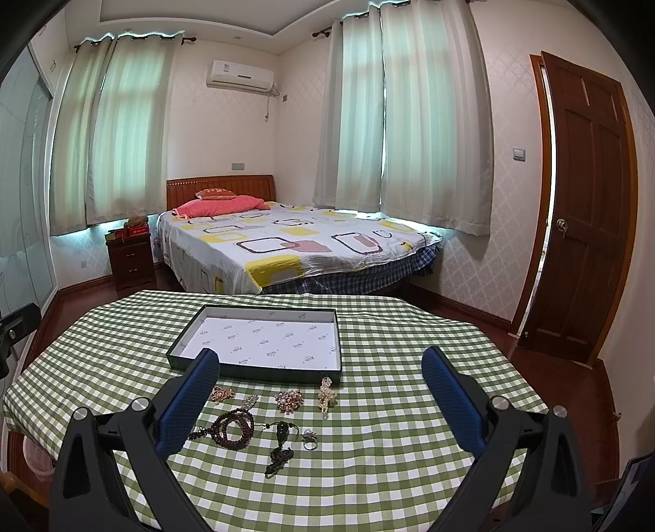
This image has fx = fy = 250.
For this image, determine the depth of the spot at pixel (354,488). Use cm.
Roughly 23 centimetres from the viewpoint.
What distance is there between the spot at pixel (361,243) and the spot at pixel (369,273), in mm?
~187 millimetres
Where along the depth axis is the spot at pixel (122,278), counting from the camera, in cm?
184 centimetres, roughly.
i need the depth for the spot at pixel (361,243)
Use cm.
It's roughly 130 centimetres from the lens.
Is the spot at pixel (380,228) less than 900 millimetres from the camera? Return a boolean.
false
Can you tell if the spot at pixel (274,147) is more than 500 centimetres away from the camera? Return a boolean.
false
